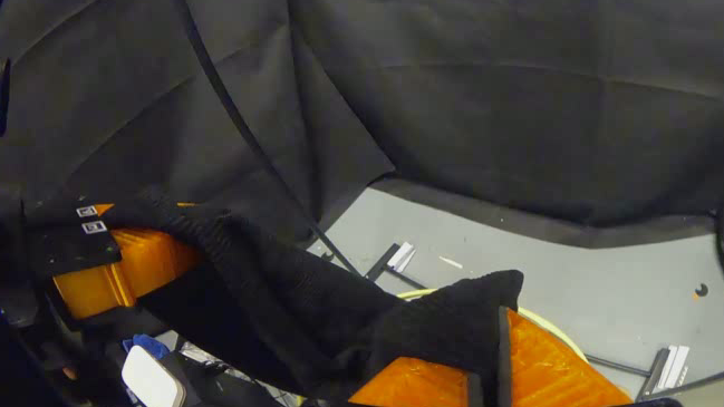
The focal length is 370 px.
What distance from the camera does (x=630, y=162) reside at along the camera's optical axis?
2.248ft

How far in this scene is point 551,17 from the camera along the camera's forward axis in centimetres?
54.7

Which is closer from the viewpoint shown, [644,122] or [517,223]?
[644,122]

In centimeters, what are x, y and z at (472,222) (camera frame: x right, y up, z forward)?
(32.6, -6.7, 102.6)

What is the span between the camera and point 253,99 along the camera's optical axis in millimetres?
913

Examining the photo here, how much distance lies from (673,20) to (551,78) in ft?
1.027

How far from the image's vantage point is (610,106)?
23.94 inches

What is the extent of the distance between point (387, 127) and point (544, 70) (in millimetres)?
502

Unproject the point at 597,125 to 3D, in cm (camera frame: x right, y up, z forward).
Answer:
(52.6, 19.9, 66.1)

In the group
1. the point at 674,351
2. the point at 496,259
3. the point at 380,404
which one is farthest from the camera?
the point at 496,259

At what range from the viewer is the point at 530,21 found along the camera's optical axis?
58.0 centimetres

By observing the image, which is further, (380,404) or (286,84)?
(286,84)

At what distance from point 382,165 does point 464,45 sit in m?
0.579

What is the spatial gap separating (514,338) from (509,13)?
0.735m

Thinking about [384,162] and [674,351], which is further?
[384,162]

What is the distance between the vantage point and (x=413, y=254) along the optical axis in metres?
1.019

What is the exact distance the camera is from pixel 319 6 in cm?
82.6

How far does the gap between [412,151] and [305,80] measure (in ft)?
1.326

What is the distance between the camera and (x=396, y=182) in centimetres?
123.1

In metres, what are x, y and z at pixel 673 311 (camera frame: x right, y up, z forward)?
(0.739, -0.357, 0.611)

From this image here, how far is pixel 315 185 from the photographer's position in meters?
1.190

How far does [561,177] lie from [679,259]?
0.454 meters

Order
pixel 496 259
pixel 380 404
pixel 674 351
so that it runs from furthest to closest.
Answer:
pixel 496 259 > pixel 674 351 > pixel 380 404
